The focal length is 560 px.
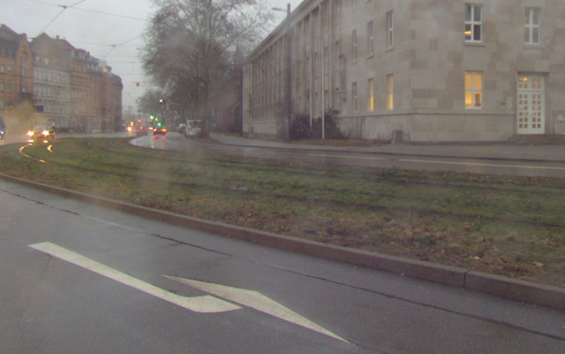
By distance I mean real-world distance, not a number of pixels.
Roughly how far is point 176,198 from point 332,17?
35.1 meters

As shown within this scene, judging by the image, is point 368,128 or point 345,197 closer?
point 345,197

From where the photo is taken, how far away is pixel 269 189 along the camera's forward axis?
11.9 metres

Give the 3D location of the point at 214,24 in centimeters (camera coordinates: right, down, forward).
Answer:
(-667, -1440, 5400)

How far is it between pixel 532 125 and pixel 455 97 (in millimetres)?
5050

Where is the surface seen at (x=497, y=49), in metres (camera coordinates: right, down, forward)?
(11.58, -6.63, 29.15)

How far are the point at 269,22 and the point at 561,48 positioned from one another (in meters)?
31.2

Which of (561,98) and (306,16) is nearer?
(561,98)

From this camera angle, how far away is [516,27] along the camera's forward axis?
29372mm

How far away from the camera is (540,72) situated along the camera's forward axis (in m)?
29.7

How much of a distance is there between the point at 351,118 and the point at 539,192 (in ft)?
89.6

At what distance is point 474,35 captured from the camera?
29209 millimetres

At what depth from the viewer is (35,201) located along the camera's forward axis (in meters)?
11.3

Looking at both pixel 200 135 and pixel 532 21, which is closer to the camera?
pixel 532 21

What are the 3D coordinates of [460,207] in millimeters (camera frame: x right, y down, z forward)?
(2864, 479, 9029)

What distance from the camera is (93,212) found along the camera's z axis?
32.1 ft

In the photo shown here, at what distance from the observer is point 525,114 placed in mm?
30149

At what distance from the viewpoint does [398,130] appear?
1186 inches

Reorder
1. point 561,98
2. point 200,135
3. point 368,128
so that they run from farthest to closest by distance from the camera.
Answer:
point 200,135 > point 368,128 > point 561,98

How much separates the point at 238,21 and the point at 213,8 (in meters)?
3.46

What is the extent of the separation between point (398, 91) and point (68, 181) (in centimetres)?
2004

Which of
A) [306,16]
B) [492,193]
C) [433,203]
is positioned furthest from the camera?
[306,16]

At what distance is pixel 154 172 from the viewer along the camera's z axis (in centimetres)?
1722
